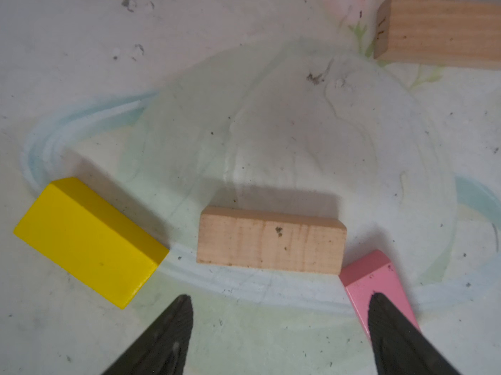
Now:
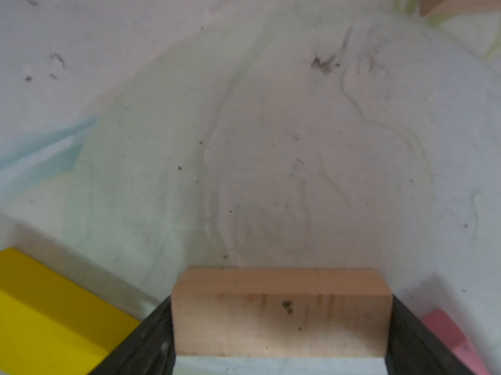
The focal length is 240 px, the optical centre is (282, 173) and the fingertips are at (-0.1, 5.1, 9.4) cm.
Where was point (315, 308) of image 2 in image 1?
[297, 234]
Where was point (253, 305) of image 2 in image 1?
[256, 228]
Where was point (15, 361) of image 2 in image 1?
[71, 258]
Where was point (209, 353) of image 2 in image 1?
[220, 263]
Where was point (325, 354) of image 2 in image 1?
[300, 269]
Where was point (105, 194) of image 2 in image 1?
[154, 145]
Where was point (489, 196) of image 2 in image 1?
[411, 176]
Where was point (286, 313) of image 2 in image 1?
[277, 236]
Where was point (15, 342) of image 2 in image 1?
[76, 242]
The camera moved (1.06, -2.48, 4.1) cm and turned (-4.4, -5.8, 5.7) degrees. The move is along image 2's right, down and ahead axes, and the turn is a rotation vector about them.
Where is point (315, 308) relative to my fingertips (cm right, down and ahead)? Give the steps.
Match in image 1: (297, 234)
Lens distortion: small
Without the rotation = (297, 234) rotated by (4.4, 5.8, -5.7) degrees = (326, 212)
Disparity in y = 212 - 308 = -96 px
Pixels from centre = 212 - 173 = 39 px
Depth = (focal length * move down - pixels from centre * move ahead) / disparity = (240 * (-2.48) - 39 * 4.1) / (-96) = (-595.2 - 159.9) / (-96) = -755.1 / (-96) = 7.9 cm
Right of the camera ~ 1.1 cm
Down from the camera ~ 4.2 cm
Offset = (right, down, depth) - fingertips = (1.1, 4.2, 7.9) - (-0.1, 5.1, 9.4) = (1.2, -0.9, -1.5) cm
Would closing now pinch that exact spot? maybe
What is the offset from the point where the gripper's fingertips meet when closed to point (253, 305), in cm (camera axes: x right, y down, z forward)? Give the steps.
Match in image 1: (256, 228)
Lens distortion: small
Without the rotation = (256, 228) rotated by (4.4, 5.8, -5.7) degrees = (285, 210)
Disparity in y = 210 - 305 = -95 px
Pixels from centre = 210 - 173 = 37 px
Depth = (focal length * move down - pixels from centre * move ahead) / disparity = (240 * (-2.48) - 37 * 4.1) / (-95) = (-595.2 - 151.7) / (-95) = -746.9 / (-95) = 7.9 cm
Right of the camera ~ -0.9 cm
Down from the camera ~ 4.1 cm
Offset = (right, down, depth) - fingertips = (-0.9, 4.1, 7.9) - (-0.1, 5.1, 9.4) = (-0.8, -1.0, -1.5) cm
Would closing now pinch that exact spot? maybe
